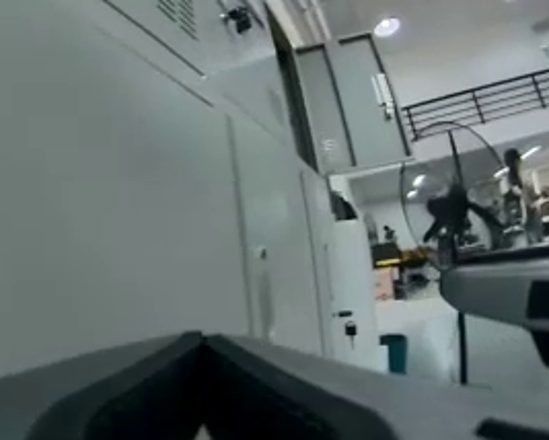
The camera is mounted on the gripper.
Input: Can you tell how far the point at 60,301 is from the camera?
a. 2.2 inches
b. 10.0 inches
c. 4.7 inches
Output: c. 4.7 inches
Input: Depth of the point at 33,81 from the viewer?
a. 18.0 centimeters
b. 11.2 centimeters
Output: b. 11.2 centimeters
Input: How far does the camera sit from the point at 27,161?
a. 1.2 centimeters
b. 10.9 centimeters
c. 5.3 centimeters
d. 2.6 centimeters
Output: b. 10.9 centimeters
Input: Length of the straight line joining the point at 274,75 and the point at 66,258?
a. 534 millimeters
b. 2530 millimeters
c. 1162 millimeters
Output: a. 534 millimeters
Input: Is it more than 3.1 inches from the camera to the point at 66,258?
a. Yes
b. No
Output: a. Yes
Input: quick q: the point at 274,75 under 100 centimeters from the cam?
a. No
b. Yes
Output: b. Yes
